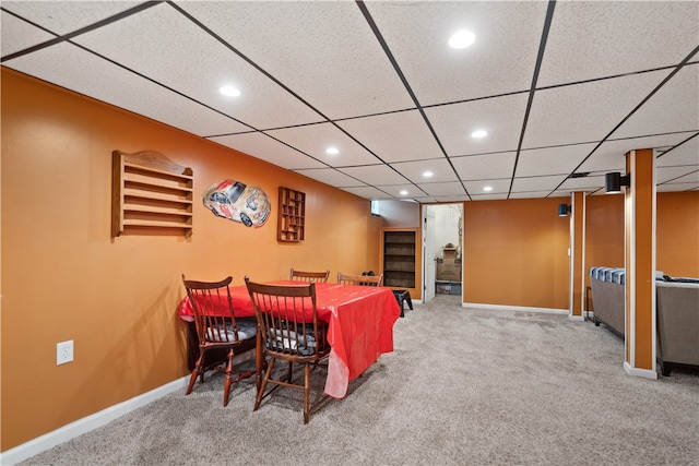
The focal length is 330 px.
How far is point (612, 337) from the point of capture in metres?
4.38

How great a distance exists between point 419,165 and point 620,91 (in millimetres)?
2004

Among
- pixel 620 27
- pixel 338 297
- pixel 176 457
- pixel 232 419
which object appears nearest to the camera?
pixel 620 27

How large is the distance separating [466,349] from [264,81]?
3.49 metres

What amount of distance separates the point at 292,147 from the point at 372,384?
7.39 feet

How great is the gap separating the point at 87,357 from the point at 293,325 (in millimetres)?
1326

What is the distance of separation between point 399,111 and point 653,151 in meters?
2.56

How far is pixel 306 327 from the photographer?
8.25 ft

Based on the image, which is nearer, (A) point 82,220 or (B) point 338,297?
(A) point 82,220

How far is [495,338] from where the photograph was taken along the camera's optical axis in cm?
434

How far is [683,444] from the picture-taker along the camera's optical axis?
2.00m

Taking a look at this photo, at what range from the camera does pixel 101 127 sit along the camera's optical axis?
2.20m

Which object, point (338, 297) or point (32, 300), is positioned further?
point (338, 297)

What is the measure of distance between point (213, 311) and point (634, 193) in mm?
3878

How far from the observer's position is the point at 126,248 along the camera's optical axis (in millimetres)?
2346

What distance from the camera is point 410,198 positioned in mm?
6340

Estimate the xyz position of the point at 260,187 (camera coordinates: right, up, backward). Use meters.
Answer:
(-0.96, 0.50, -3.59)

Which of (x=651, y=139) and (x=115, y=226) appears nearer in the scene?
(x=115, y=226)

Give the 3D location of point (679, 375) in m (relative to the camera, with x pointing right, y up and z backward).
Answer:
(3.08, -1.33, -3.09)

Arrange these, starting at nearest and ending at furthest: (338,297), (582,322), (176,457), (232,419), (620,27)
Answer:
(620,27)
(176,457)
(232,419)
(338,297)
(582,322)

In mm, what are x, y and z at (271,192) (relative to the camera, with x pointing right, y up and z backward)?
(-885, 458, -3766)

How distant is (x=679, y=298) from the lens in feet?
10.1

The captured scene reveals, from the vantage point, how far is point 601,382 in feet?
9.63
